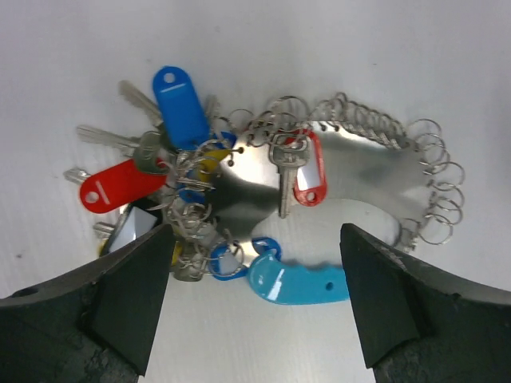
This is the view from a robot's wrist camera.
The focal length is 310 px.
Q1. Compute the position of the light-blue plastic handle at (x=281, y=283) relative to the camera in inches. Axis convention: x right, y down, z forward.
A1. [0.5, 2.4, 7.9]

